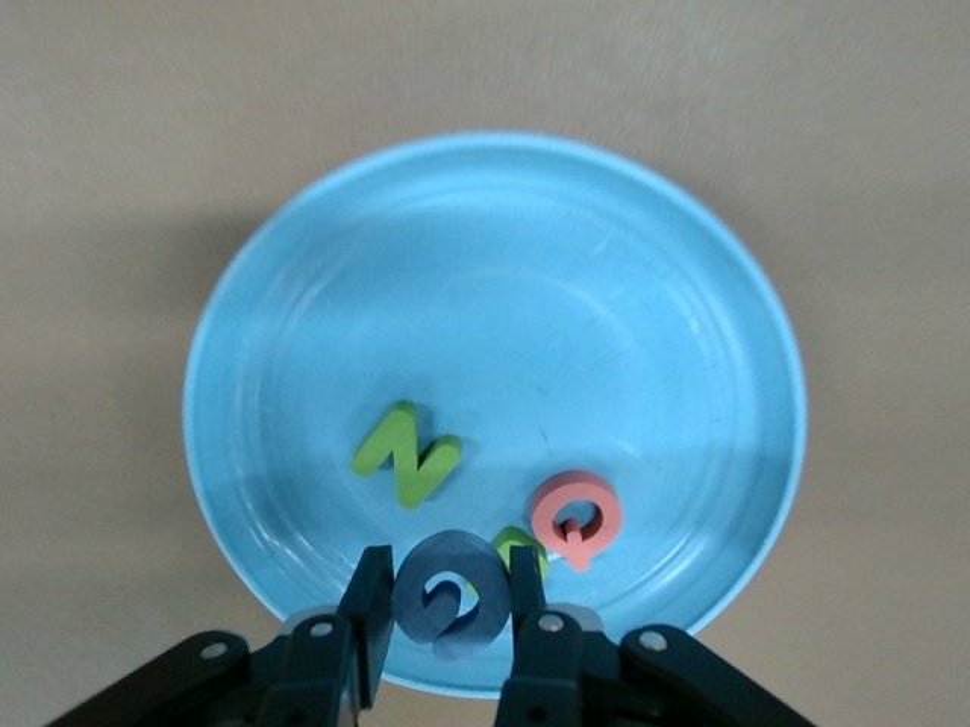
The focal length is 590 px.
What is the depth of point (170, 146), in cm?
18.3
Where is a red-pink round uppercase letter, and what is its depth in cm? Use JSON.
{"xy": [578, 541], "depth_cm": 21.3}
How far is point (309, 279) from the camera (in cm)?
18.5
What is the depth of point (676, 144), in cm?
18.0
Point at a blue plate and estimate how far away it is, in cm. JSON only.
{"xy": [567, 317], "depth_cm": 19.4}
